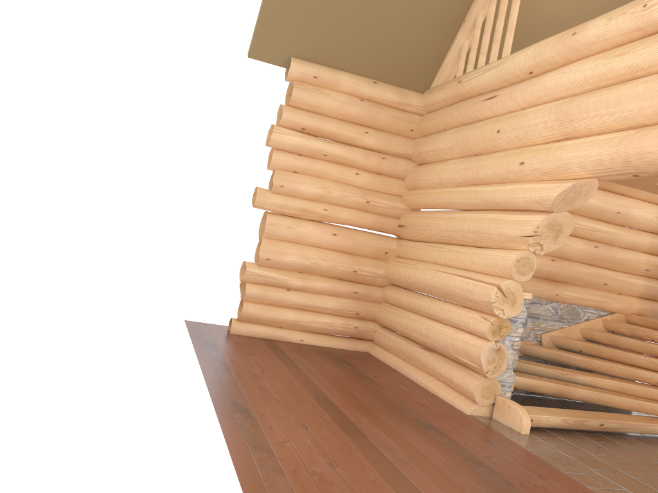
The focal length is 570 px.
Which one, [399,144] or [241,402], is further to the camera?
[399,144]

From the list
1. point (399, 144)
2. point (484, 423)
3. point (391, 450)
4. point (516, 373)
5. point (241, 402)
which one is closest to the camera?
point (391, 450)

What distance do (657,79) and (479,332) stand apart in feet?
10.5

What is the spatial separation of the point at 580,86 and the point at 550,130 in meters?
0.53

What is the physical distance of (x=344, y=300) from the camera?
30.6ft

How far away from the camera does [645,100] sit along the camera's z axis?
5.00 m

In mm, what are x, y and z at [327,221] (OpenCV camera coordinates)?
(-26, -402, 9264)

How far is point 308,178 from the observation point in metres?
8.98

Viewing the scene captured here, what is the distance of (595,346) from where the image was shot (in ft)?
26.6

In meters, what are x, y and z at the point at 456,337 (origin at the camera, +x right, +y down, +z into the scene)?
(1.59, 1.13, 7.10)

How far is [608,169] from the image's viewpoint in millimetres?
5342

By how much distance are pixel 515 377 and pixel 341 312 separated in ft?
10.5

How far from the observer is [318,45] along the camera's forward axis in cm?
874

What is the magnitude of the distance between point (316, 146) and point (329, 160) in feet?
1.19

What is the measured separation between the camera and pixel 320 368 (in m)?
7.56

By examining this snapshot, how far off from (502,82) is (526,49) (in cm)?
59

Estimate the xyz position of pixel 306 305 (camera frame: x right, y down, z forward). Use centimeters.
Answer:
(-35, 94, 911)

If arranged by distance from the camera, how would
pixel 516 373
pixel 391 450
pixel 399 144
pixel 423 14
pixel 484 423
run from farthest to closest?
pixel 399 144 → pixel 423 14 → pixel 516 373 → pixel 484 423 → pixel 391 450

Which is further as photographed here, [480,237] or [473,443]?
[480,237]

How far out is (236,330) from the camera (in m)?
8.81

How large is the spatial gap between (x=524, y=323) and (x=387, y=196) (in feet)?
9.67

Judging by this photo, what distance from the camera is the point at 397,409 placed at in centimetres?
620

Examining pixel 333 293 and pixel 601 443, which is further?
pixel 333 293
